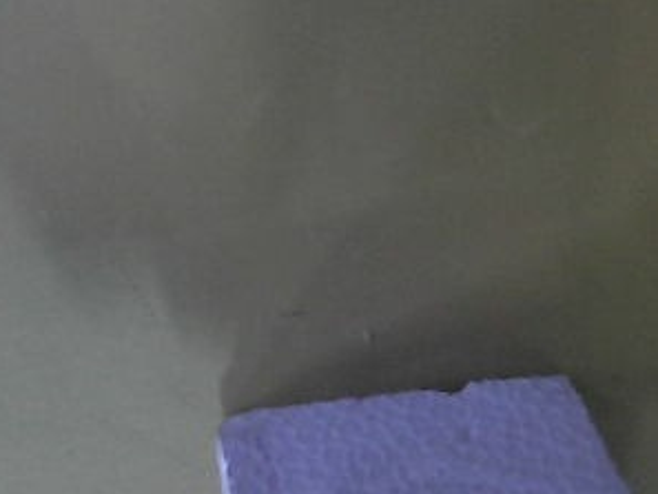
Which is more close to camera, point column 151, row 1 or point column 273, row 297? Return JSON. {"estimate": "point column 151, row 1"}
